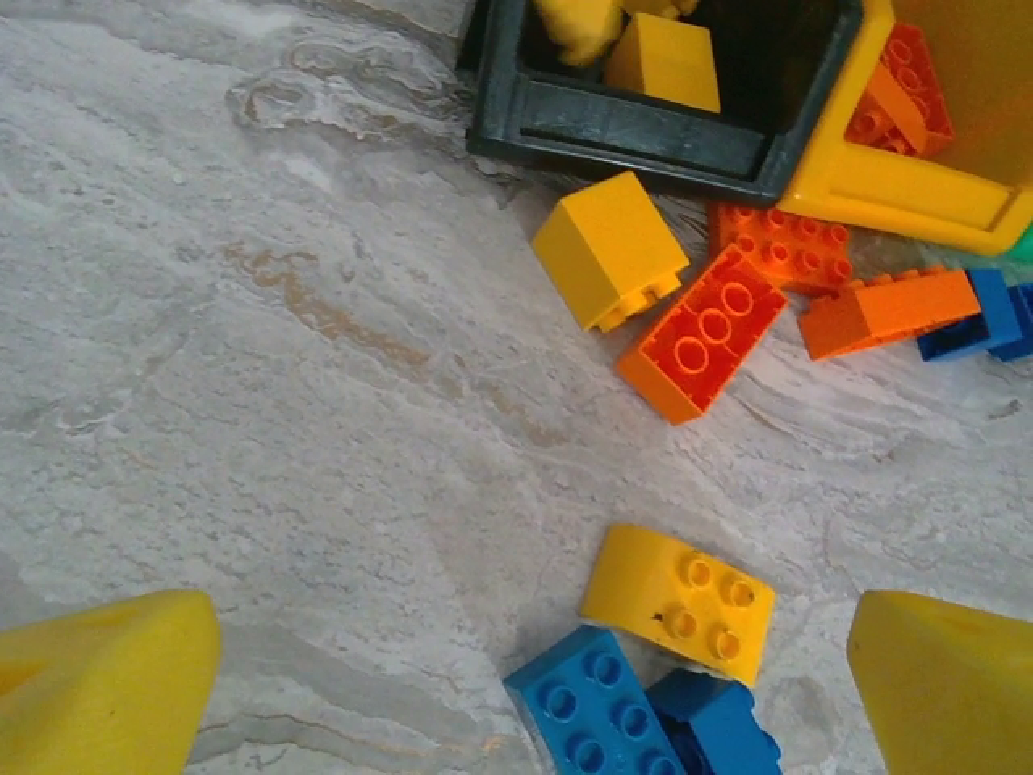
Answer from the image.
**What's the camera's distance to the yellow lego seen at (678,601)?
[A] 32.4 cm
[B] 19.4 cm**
[B]

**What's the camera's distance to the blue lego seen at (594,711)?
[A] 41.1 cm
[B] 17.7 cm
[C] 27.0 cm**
[B]

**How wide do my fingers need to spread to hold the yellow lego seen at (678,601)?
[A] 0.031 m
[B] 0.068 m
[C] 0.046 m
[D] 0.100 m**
[A]

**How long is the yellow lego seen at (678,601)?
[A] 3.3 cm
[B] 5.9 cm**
[B]

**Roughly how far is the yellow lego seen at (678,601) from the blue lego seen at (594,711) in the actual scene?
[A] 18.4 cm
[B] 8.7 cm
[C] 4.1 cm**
[C]

